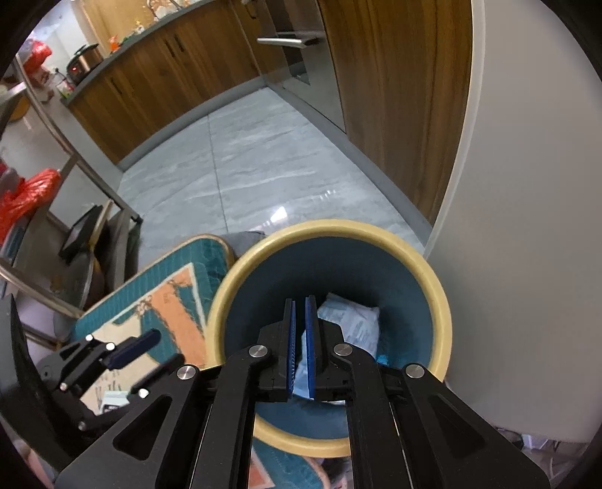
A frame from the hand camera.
Prompt: From where this photo was taken, how far away is the point at (466, 167)? Report lengths in centimeters.
Response: about 13.6 cm

Prompt: Estimate depth: the point at (435, 107). Report lengths in centimeters.
Response: about 23.3 cm

Prompt: How far are the point at (171, 106) and the point at (466, 167) from each other? Report lengths in centimeters.
Response: about 158.6 cm

